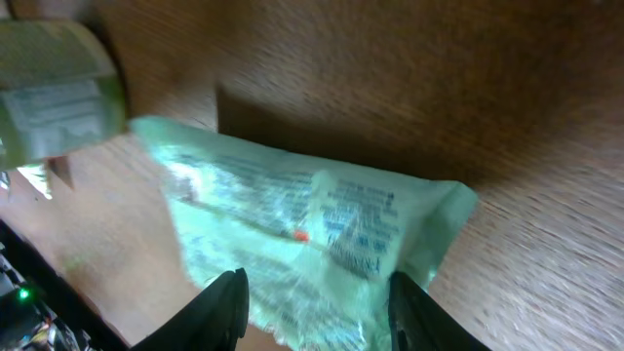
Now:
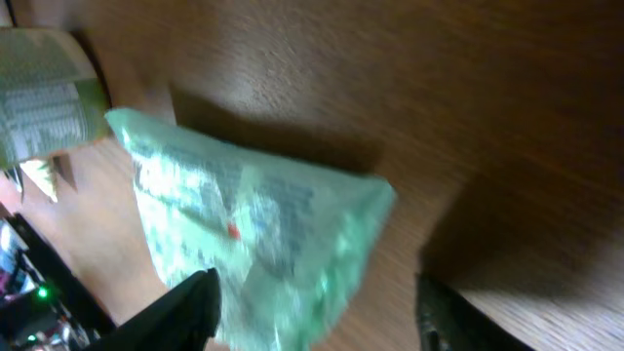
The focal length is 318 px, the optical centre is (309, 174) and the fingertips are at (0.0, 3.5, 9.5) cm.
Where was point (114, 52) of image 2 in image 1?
[139, 47]
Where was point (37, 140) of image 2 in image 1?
[57, 138]
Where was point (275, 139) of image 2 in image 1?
[325, 142]
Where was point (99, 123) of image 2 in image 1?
[117, 120]
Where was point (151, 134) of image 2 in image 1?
[196, 143]
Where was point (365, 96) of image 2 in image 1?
[429, 104]
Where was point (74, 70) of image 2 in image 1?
[95, 66]
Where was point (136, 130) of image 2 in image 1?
[176, 138]
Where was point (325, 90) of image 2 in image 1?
[386, 97]
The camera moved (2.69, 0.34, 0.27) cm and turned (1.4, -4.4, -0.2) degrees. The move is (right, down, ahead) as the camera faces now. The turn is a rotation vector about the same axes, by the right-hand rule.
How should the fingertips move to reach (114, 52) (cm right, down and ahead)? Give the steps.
In image 1: (139, 47)
Lens distortion: small
Corrected for the turn = (139, 47) rotated by (-1.4, 4.4, 0.2) degrees = (171, 60)
Parallax in x = 171 - 114 = 57 px
Pixels from centre = 171 - 309 = -138 px
Depth = (focal length * move right - pixels from centre * move ahead) / parallax = (318 * 2.69 - (-138) * 0.27) / 57 = (855.42 - (-37.26)) / 57 = 892.68 / 57 = 15.7 cm
Right of the camera ~ -9.8 cm
Down from the camera ~ -6.1 cm
From the fingertips = (right, down, depth) - fingertips = (-9.8, -6.1, 15.7) - (0.0, 3.5, 9.5) = (-9.8, -9.6, 6.2) cm
Between the fingers? no
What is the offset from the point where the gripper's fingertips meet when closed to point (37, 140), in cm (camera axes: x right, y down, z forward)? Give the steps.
In image 1: (57, 138)
Lens distortion: small
Corrected for the turn = (57, 138) rotated by (-1.4, 4.4, 0.2) degrees = (95, 147)
Parallax in x = 95 - 37 = 58 px
Pixels from centre = 95 - 309 = -214 px
Depth = (focal length * move right - pixels from centre * move ahead) / parallax = (318 * 2.69 - (-214) * 0.27) / 58 = (855.42 - (-57.78)) / 58 = 913.2 / 58 = 15.7 cm
Right of the camera ~ -13.6 cm
Down from the camera ~ -1.7 cm
From the fingertips = (right, down, depth) - fingertips = (-13.6, -1.7, 15.7) - (0.0, 3.5, 9.5) = (-13.6, -5.2, 6.2) cm
Between the fingers? no
